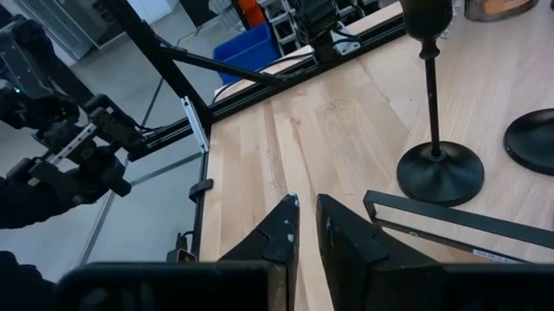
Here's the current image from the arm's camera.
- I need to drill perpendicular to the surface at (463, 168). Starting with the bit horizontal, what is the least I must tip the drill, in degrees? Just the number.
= 59
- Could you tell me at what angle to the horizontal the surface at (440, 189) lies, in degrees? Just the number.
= 32
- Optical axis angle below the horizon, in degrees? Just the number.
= 40
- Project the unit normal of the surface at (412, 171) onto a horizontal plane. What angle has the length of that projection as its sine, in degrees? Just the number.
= 30
